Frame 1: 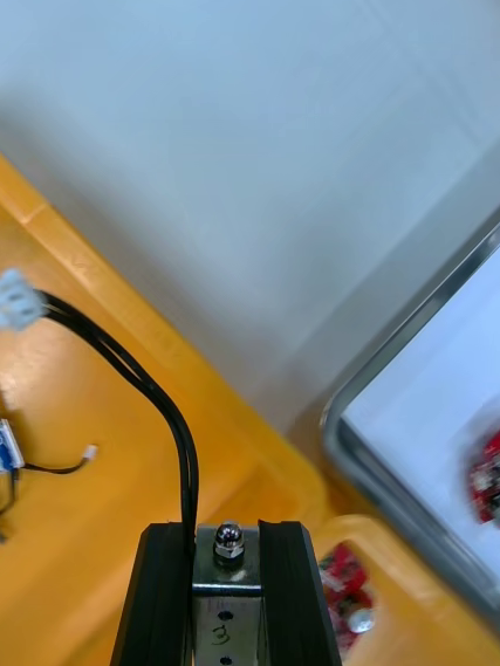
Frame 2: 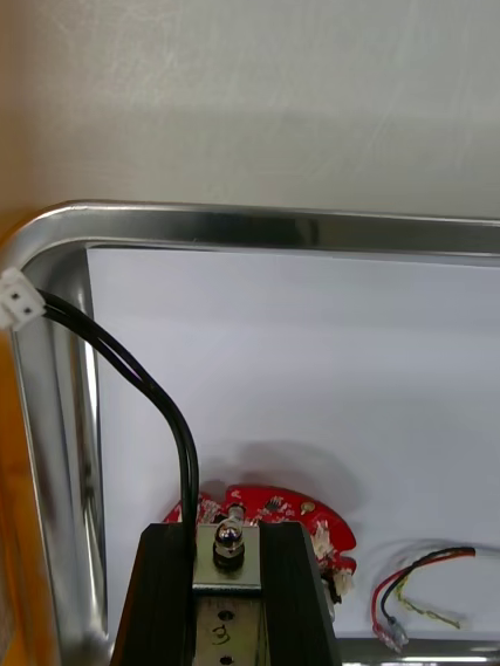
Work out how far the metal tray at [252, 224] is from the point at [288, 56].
5.9 cm
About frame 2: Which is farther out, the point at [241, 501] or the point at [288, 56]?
the point at [241, 501]
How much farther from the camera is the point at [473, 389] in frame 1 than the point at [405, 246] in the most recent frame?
19.5 cm
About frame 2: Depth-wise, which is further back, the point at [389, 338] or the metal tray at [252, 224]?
the point at [389, 338]
